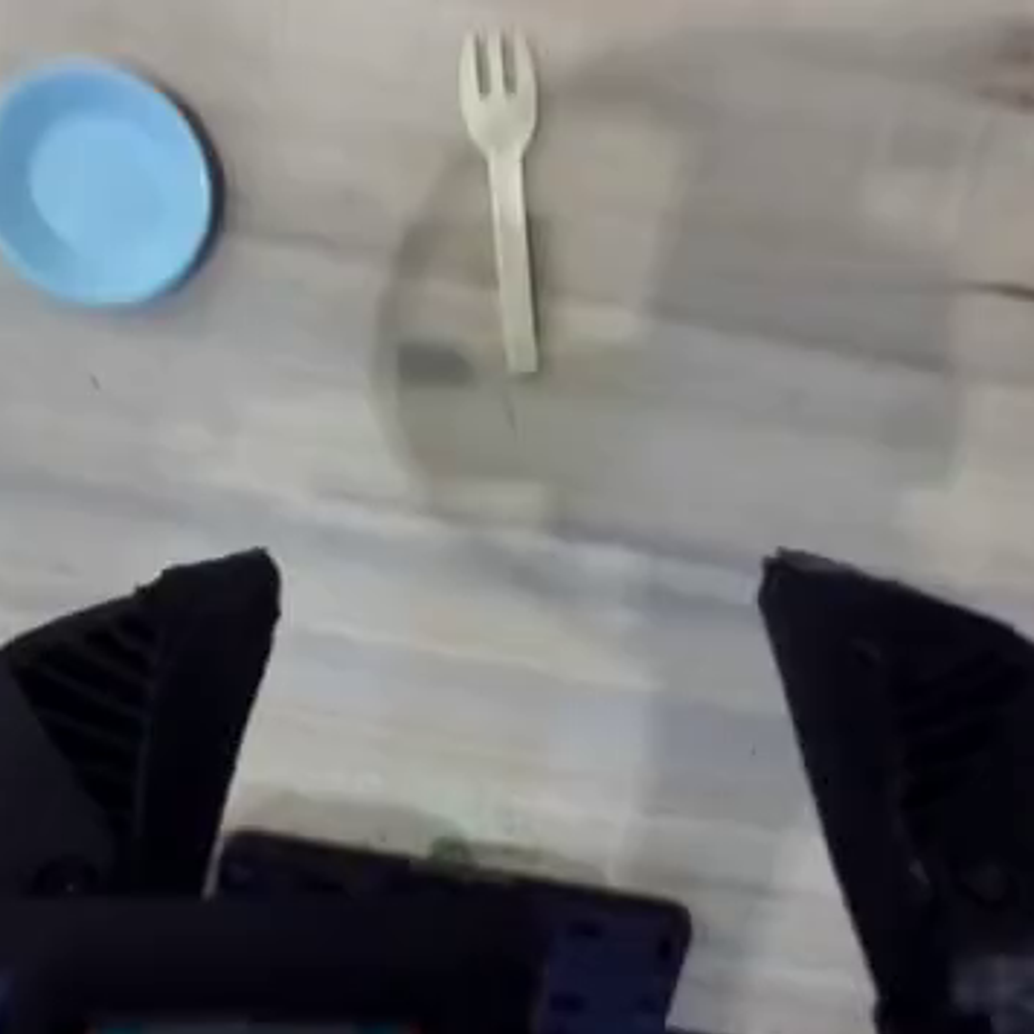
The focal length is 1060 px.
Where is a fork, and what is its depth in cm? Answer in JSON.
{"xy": [498, 62], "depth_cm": 34.4}
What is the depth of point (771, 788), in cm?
43.5
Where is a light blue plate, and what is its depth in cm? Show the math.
Pixel: (91, 161)
Endpoints: (95, 62), (95, 303)
Apparent size = 303 - 62 = 241 px
True size ≈ 7.7 cm
Depth = focal length × true size / apparent size = 1060 × 7.7 / 241 = 33.9 cm
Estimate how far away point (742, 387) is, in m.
0.381
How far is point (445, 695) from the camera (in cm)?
42.2
